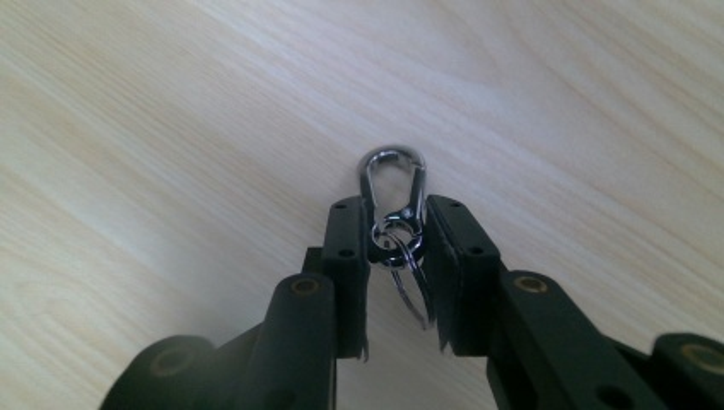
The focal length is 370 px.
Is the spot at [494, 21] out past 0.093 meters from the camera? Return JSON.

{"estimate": true}

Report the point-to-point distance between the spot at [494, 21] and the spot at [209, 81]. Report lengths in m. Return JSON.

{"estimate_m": 0.106}

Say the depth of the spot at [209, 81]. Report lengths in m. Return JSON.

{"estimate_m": 0.137}

